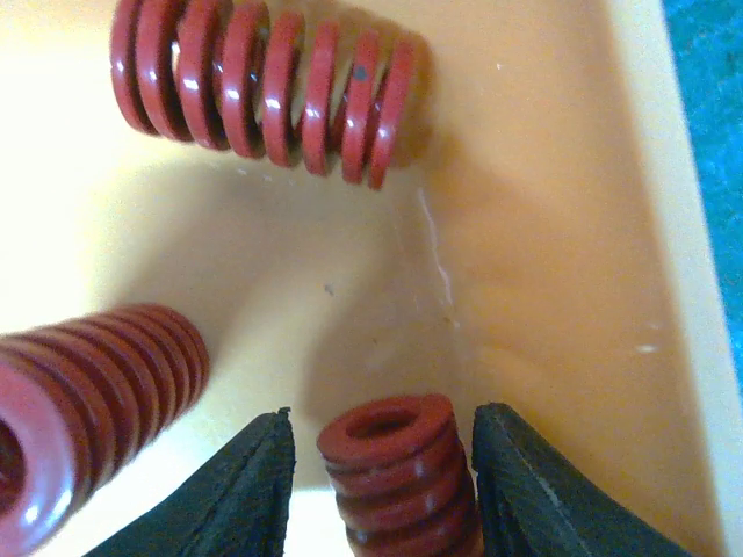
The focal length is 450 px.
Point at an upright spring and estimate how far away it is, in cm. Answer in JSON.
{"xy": [395, 465], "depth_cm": 7.9}
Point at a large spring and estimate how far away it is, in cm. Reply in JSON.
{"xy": [94, 396], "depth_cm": 6.5}
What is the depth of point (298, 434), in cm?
11.0
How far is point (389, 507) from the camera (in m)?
0.08
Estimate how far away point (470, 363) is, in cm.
10.9
